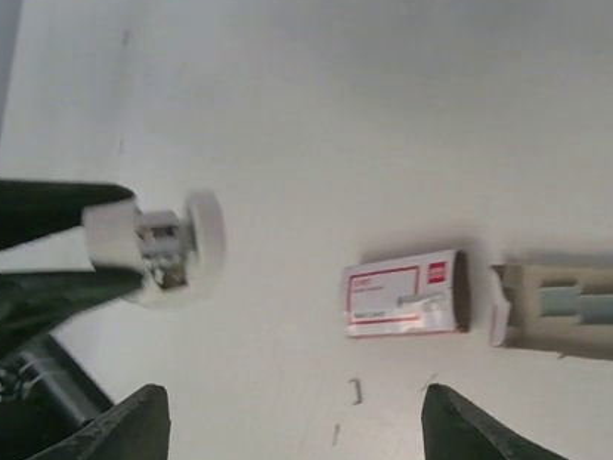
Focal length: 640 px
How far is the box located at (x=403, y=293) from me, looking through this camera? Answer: 30.7 centimetres
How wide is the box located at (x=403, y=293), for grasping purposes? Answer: 3.8 centimetres
